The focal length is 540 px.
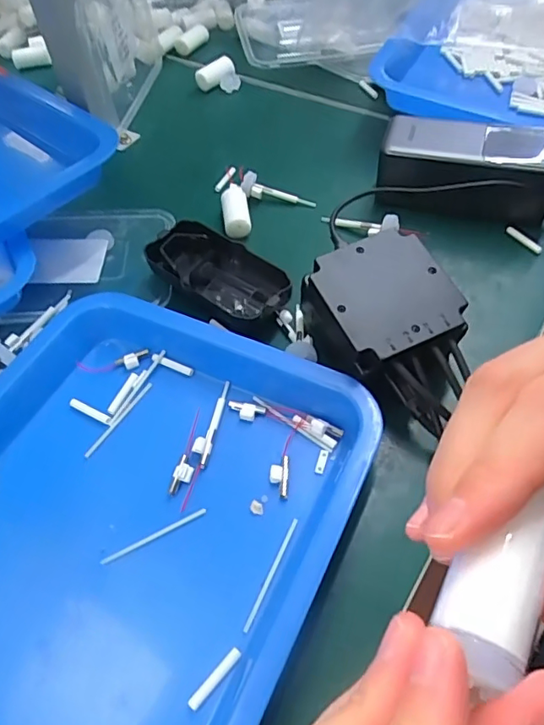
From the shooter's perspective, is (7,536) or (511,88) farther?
(511,88)

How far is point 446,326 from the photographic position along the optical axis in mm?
305

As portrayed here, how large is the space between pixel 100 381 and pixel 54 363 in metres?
0.031

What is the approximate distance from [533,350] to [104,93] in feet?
1.607

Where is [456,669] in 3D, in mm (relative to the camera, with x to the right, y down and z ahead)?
(34, 57, 102)

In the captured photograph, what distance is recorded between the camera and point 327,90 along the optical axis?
0.544 meters

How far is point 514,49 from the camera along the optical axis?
497 mm

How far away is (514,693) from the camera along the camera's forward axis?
10.4 cm

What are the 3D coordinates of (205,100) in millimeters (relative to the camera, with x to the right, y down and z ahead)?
(-73, -286, 588)

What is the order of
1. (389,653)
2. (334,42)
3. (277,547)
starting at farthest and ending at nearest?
1. (334,42)
2. (277,547)
3. (389,653)

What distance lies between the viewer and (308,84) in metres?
0.551

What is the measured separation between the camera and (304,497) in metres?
0.298

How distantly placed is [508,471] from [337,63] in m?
0.549

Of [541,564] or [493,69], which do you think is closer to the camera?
[541,564]

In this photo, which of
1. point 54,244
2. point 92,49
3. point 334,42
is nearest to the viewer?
point 54,244

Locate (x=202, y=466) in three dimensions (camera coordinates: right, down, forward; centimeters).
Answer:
(-4.0, 6.0, 31.1)

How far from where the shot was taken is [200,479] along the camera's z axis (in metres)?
0.307

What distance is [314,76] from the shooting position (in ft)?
1.829

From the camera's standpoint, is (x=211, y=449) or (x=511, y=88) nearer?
(x=211, y=449)

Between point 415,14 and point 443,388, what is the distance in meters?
0.419

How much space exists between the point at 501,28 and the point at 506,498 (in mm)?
509

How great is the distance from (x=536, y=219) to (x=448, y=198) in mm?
73

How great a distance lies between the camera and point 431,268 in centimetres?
32.5
